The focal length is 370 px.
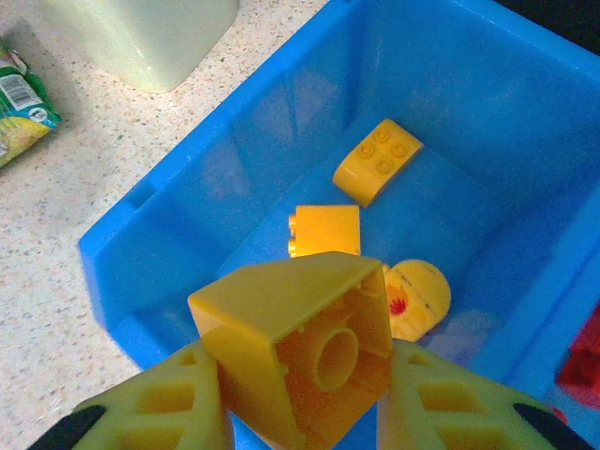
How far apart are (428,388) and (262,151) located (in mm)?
150

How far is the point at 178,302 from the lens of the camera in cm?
23.4

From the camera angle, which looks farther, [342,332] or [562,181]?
[562,181]

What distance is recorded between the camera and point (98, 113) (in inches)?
11.76

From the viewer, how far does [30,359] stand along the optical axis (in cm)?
24.3

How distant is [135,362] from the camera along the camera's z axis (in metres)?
0.19

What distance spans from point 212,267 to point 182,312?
0.116 ft

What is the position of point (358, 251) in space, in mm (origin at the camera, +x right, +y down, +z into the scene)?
(33, 13, 215)

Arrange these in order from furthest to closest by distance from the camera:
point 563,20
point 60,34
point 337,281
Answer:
point 60,34, point 563,20, point 337,281

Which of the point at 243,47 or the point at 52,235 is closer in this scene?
the point at 52,235

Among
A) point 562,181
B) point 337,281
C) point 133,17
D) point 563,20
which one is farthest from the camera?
point 563,20

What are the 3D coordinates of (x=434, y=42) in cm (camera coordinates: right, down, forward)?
(7.0, -9.9, 19.3)

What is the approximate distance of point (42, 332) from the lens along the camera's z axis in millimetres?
248

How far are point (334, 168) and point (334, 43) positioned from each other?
0.10 m

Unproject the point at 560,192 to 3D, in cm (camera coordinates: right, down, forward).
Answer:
(12.6, -1.8, 17.7)

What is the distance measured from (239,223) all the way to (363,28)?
132 mm

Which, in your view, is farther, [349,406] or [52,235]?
[52,235]

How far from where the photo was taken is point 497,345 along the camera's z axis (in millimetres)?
125

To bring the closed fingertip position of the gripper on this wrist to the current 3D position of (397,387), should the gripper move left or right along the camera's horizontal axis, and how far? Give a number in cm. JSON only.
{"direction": "right", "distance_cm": 1.7}

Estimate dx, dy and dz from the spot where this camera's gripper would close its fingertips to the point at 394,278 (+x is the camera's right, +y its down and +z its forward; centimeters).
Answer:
(5.2, -0.6, 11.6)

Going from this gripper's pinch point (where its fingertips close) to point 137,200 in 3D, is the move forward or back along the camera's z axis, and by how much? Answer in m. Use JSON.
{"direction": "forward", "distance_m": 0.056}

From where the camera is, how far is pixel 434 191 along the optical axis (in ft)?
0.84

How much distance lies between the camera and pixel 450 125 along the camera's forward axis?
23.2cm

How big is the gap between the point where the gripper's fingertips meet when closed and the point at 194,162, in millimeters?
99

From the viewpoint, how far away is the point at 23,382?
0.784 ft

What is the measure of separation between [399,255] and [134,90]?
25.1cm

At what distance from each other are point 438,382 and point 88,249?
0.440ft
